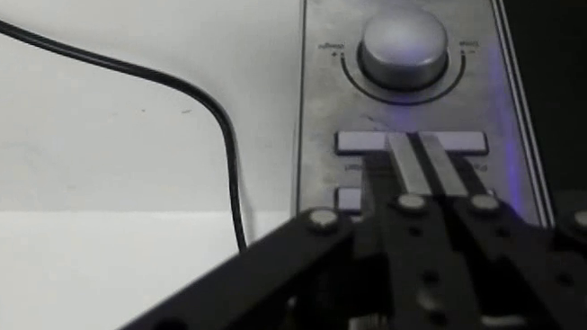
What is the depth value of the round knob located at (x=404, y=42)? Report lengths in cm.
about 21.8 cm
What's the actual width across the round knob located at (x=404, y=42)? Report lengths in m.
about 0.031 m
